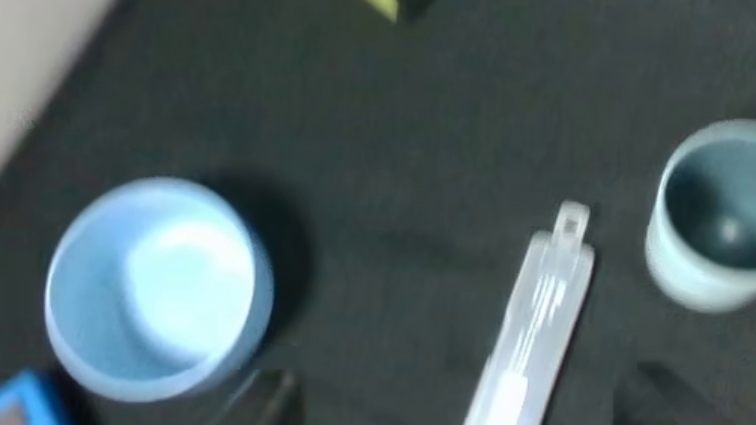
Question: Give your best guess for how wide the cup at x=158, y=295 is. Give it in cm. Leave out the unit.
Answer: 11.5

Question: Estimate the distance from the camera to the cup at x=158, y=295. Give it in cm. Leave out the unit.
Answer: 51.7

